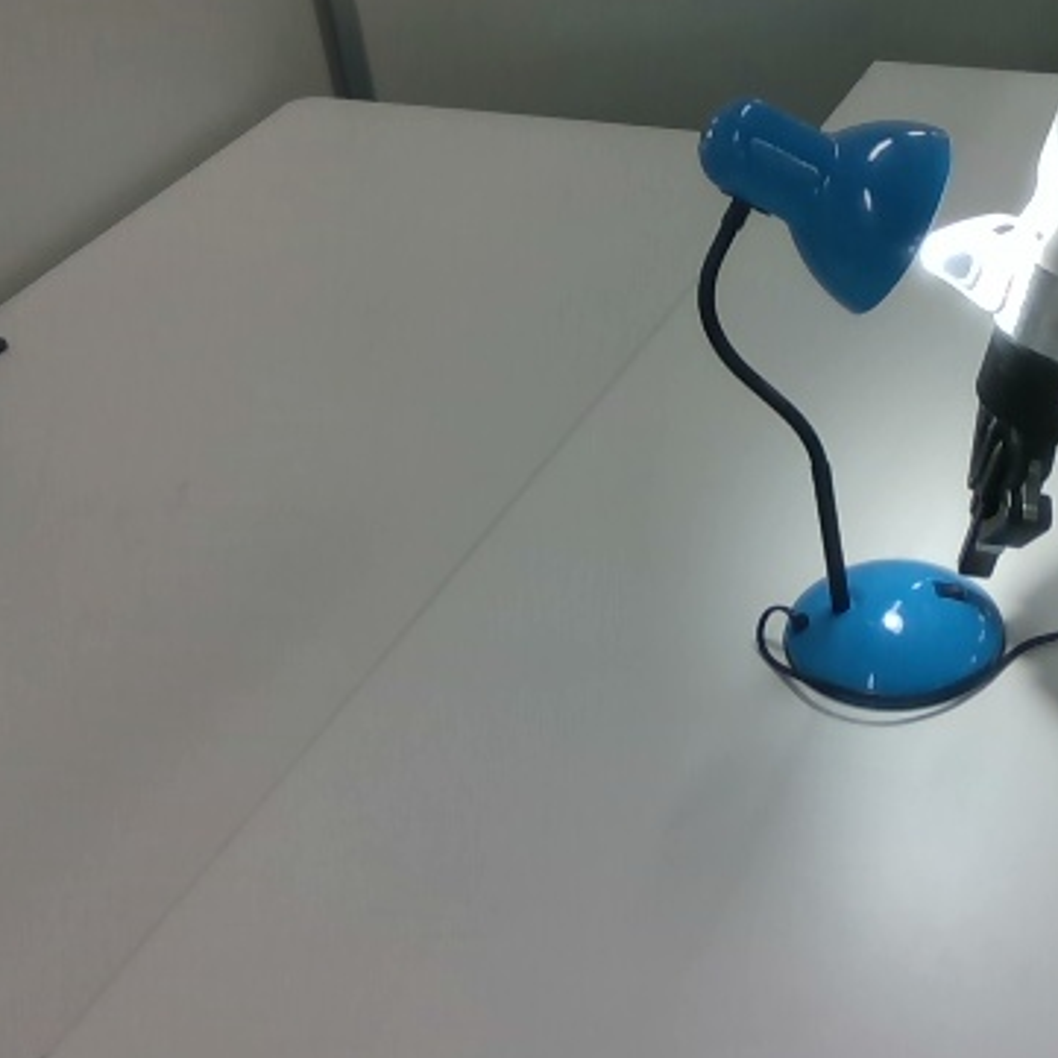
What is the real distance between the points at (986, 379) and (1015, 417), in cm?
2.9
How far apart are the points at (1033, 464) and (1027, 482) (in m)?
0.011
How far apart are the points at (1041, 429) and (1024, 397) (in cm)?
2.2
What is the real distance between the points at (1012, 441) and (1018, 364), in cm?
6.0
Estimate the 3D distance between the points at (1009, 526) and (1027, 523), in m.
0.010
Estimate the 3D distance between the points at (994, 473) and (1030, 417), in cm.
5.6
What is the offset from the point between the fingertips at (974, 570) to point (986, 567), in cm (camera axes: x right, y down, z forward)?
0.5, -0.2, -1.8
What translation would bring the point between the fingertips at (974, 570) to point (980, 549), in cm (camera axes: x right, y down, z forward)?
0.0, -1.3, -2.8
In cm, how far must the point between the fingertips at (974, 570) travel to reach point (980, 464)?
7.8
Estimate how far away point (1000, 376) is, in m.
1.004
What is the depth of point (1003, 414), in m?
1.011
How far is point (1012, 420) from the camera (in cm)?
101.0
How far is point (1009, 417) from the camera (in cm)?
101.0
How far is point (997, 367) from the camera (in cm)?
100.6
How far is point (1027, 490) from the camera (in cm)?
102.2
